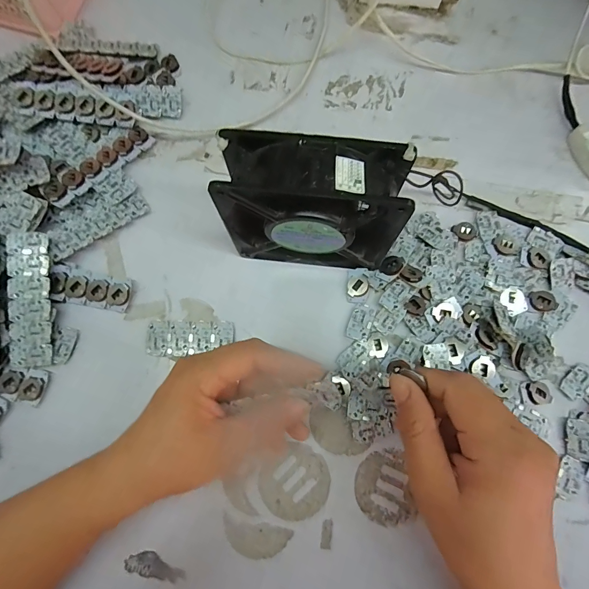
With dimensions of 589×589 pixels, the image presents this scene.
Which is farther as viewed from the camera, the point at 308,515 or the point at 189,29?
the point at 189,29

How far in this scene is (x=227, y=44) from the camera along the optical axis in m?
0.374

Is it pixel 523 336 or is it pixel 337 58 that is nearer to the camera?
pixel 523 336

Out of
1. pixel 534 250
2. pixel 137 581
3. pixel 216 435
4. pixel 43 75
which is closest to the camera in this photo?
pixel 216 435

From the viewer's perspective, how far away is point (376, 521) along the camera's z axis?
26.5 centimetres

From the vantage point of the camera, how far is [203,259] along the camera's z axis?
31.6cm

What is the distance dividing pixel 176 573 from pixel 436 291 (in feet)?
0.963

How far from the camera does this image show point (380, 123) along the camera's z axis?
0.346 m

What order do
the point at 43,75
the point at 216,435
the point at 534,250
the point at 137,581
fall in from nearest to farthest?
the point at 216,435, the point at 137,581, the point at 534,250, the point at 43,75

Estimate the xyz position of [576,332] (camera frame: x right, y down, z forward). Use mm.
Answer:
(231, 31, 288)

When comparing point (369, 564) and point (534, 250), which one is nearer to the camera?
point (369, 564)

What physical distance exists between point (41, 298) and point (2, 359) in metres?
0.054

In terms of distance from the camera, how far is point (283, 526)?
26.5cm

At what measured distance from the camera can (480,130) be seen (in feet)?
1.113

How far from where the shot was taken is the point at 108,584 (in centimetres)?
25.4

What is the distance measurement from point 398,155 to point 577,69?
279 mm

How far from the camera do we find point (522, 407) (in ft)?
0.892

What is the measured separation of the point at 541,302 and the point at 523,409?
0.089 metres

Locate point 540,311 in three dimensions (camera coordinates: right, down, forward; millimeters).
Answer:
(203, 14, 292)

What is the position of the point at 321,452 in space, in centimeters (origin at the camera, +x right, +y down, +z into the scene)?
(2.1, 12.4, 27.7)

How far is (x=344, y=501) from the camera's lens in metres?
0.270

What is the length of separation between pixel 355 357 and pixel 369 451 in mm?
73

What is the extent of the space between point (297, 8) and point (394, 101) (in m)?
0.152
